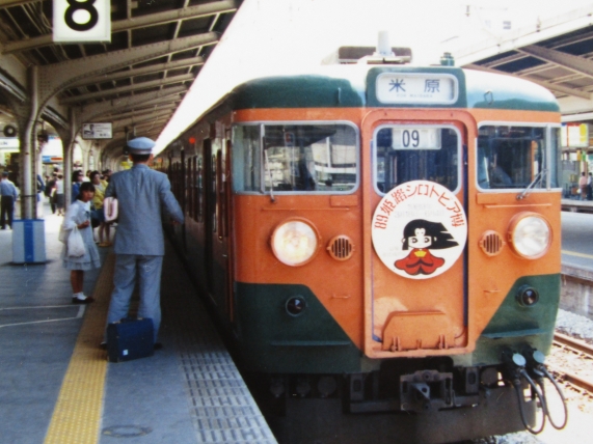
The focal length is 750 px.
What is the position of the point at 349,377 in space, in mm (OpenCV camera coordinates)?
(360, 1055, 5044)

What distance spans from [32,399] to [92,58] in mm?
9544

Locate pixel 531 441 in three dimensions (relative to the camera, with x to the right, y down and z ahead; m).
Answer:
(2.00, 1.87, 6.31)

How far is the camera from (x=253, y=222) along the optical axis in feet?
16.4

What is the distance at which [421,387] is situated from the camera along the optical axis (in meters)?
4.84

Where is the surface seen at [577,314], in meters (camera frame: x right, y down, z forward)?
(4.66, 1.54, 12.28)

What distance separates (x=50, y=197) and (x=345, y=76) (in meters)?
28.3

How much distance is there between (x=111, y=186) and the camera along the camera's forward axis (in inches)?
240

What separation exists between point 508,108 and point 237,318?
7.89 ft

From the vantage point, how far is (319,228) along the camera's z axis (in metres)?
5.01

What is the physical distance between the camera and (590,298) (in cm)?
1203

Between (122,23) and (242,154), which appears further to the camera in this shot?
(122,23)

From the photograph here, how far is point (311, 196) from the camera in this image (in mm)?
4995

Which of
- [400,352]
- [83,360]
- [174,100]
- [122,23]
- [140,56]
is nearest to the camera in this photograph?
[400,352]

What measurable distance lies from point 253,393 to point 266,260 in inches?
61.3

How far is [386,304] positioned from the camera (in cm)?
504

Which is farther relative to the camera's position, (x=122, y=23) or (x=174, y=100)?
(x=174, y=100)

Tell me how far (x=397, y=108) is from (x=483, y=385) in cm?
203

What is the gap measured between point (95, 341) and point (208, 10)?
787cm

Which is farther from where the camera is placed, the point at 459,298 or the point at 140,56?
the point at 140,56

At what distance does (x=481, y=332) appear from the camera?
5.13m

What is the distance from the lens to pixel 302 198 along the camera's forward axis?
5.00m

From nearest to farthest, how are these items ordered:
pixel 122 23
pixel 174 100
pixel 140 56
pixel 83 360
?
pixel 83 360 < pixel 122 23 < pixel 140 56 < pixel 174 100
